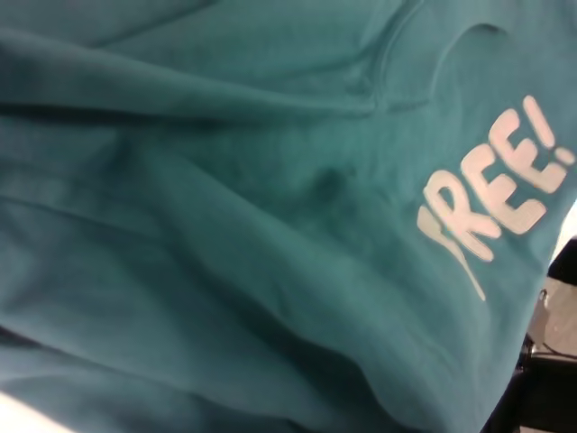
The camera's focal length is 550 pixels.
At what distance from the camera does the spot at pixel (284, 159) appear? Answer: Approximately 0.228 metres.
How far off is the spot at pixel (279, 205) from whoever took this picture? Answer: 0.226 metres or so.
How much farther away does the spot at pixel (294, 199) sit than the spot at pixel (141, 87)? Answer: by 0.046 metres
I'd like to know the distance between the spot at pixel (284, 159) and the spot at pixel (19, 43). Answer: Somewhere around 0.105 metres.
